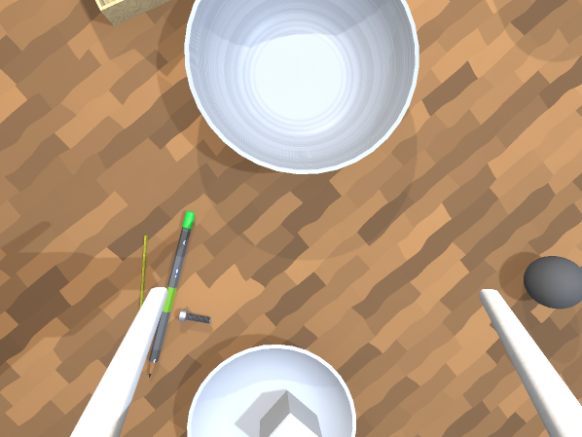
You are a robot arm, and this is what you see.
(1) Work out how far the bolt seen at (x=193, y=317) is from the pencil seen at (x=171, y=289). I need it in inches. Leave out the unit.
Solution: 1.1
(2) If I'm looking through this camera, how far away is the bowl seen at (x=302, y=68)? I need it in inches. Leave out the unit.
Solution: 11.5
(3) Distance of the bolt seen at (x=193, y=317) from the lens? I need it in inches. Leave out the unit.
Solution: 11.6
(4) The pencil seen at (x=171, y=289) is how far from the camera? I need it in inches. Leave out the unit.
Solution: 11.5
(5) What's the depth to the ball seen at (x=556, y=282)? I need it in inches. Leave out the unit.
Solution: 11.1
(6) Estimate the distance from the camera to the cube seen at (x=290, y=424). I need it in inches. Leave out the unit.
Solution: 10.7
(7) the point at (x=447, y=29) further than 20 in from cam
Yes or no?
Solution: no
(8) How much is the distance from the point at (x=393, y=285) to the cube seen at (x=290, y=424)? I need it in inches. Leave out the unit.
Solution: 5.4
